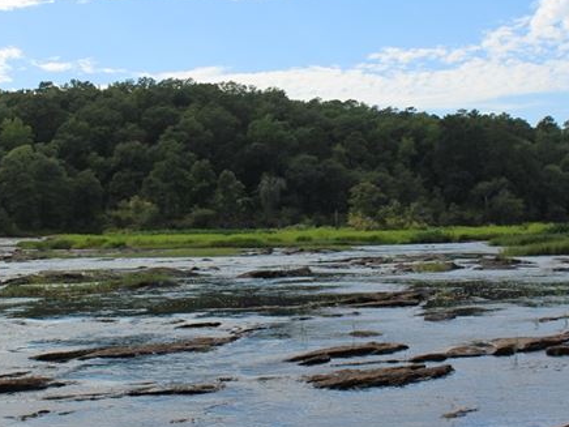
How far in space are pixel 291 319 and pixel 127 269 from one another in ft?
93.1

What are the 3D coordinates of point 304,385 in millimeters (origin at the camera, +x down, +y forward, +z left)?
(3574, 19668, -401)

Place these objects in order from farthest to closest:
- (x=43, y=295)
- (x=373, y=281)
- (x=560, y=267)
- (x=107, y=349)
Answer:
(x=560, y=267) > (x=373, y=281) > (x=43, y=295) > (x=107, y=349)

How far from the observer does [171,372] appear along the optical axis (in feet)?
69.9

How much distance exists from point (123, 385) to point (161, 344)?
5545 mm

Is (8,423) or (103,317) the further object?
(103,317)

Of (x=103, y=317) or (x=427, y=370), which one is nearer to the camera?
(x=427, y=370)

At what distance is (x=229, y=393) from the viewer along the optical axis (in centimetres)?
1896

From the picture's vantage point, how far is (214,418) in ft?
55.2

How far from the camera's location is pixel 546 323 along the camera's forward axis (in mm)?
29687

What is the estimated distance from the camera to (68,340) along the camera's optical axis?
26.7m

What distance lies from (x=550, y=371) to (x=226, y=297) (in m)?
20.5

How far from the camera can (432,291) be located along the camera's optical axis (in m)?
41.0

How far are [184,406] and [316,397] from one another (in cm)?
263

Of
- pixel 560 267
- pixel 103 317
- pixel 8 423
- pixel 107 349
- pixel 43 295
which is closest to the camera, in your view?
pixel 8 423

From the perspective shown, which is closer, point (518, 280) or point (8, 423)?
point (8, 423)

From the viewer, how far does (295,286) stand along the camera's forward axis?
148ft

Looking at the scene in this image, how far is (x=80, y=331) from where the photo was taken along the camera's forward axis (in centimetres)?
2880

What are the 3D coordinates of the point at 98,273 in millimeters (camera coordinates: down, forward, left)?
(3519, 53744, 10860)

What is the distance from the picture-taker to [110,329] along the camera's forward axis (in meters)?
29.1

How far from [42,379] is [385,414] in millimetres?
7771

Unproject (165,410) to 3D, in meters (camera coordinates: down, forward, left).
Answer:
(3.67, 17.47, 2.24)

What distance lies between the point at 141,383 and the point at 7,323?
12.2 metres
